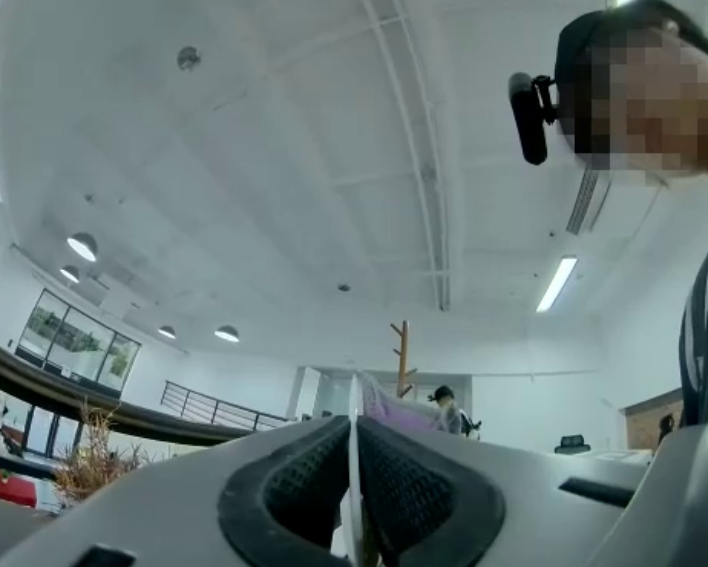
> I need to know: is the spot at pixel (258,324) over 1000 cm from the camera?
no
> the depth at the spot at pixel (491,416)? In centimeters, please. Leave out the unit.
311.0
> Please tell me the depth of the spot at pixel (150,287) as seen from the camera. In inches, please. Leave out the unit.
200.8
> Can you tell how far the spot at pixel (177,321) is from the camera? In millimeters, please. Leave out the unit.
5914
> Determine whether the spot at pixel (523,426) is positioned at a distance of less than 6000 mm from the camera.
yes
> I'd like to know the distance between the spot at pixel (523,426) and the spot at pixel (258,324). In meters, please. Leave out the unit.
6.000
